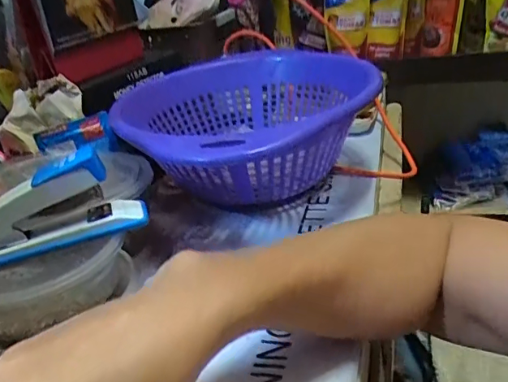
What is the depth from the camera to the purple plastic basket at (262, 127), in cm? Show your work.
Edges: (109, 122), (382, 83)
Physical size parallel to the image plane: about 30.6 cm
Size in the image = sqrt((382 - 109)^2 + (122 - 83)^2) = 276 px
Focal length: about 490 px
Depth = focal length * physical size / size in the image = 490 * 30.6 / 276 = 54.3 cm
